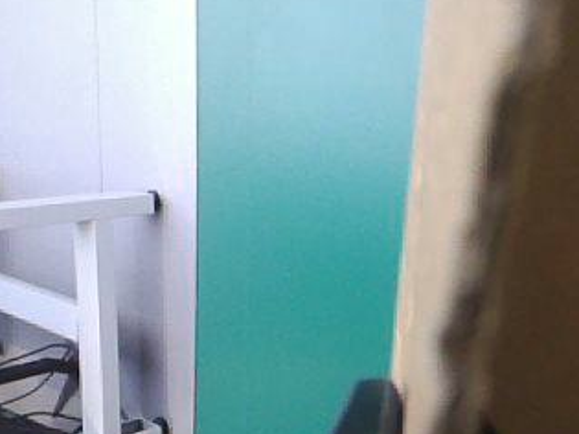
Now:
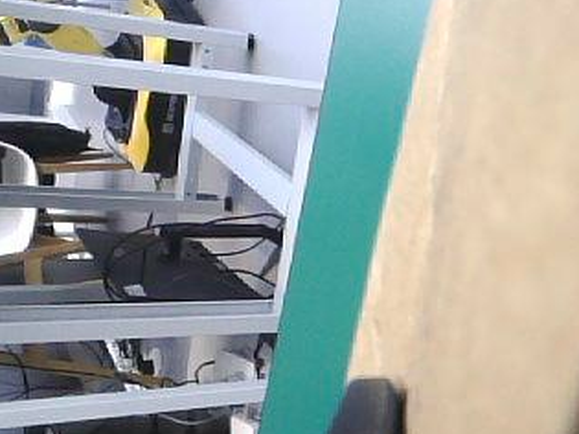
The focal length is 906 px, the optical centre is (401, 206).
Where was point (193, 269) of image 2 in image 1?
out of view
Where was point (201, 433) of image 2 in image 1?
out of view
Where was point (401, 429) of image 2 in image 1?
on the gripper
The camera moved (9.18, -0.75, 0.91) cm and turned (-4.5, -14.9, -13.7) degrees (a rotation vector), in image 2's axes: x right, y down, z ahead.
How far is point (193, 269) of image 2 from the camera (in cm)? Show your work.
Match in image 1: out of view, so can't triangulate
Estimated depth ≈ 341.3 cm
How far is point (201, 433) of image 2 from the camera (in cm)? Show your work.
Match in image 1: out of view, so can't triangulate
Estimated depth ≈ 303.0 cm
